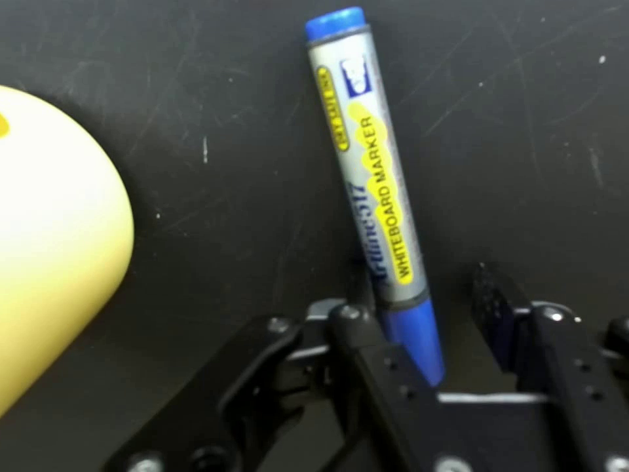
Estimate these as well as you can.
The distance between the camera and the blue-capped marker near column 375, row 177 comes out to 14.0 cm.
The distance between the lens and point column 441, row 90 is 14.9 cm.
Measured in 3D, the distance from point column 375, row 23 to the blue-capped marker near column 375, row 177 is 4.7 cm.
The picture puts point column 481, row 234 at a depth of 16.5 cm.
